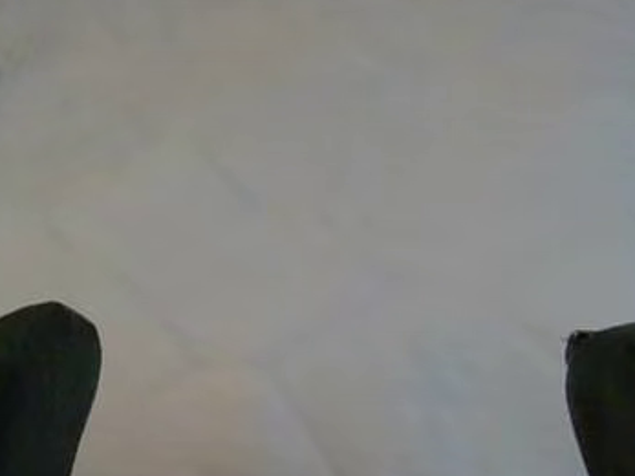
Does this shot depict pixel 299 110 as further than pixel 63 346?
Yes

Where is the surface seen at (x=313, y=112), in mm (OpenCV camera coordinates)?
(-3, -85, 521)

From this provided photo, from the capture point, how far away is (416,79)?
21.46 inches

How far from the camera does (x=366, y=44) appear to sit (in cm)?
60.1

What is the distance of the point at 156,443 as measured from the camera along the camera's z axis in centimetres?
32.2

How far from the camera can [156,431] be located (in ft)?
1.068

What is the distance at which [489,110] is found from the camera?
497mm

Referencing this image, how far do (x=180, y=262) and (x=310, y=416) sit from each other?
0.124 metres

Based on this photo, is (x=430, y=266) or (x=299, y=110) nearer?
(x=430, y=266)

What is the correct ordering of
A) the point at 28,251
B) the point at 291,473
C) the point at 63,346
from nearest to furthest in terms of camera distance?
the point at 63,346 < the point at 291,473 < the point at 28,251

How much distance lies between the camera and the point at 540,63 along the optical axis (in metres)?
0.542

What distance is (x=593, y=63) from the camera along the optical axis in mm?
531

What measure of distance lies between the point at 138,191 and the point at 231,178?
0.193ft

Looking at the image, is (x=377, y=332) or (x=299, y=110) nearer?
(x=377, y=332)

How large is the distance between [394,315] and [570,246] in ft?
0.327

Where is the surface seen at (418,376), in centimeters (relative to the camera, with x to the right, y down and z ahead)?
(4.4, 6.1, 32.9)

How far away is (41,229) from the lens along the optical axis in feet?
1.439

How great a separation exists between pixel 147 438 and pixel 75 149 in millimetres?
260

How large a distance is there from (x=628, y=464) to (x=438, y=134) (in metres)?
0.407

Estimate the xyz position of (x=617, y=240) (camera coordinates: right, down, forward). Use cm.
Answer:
(15.0, 0.2, 38.4)

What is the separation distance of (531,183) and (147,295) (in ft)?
0.724

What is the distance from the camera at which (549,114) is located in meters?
0.485

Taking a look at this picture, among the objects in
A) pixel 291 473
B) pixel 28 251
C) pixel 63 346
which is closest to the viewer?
pixel 63 346
